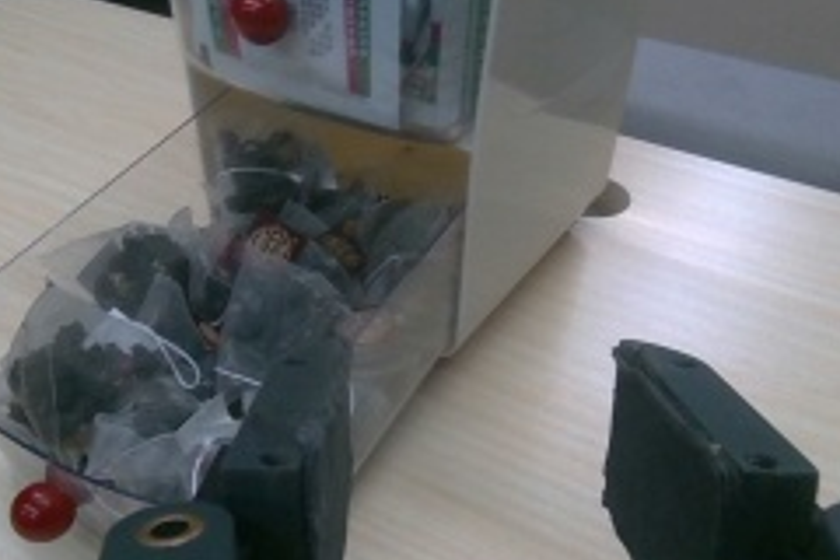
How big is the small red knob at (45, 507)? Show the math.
True span ≈ 1.7 cm
Edges: (45, 481), (45, 540)
Span in pixels = 540 − 481 = 59 px
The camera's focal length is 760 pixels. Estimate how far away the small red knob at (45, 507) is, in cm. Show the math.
Distance = focal length × true span ÷ span in pixels = 760 × 1.7 ÷ 59 = 21.9 cm
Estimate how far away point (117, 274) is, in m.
0.26
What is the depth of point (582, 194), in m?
0.36
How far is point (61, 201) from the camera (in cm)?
40.0
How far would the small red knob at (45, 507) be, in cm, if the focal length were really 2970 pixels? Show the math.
Distance = focal length × true span ÷ span in pixels = 2970 × 1.7 ÷ 59 = 85.6 cm
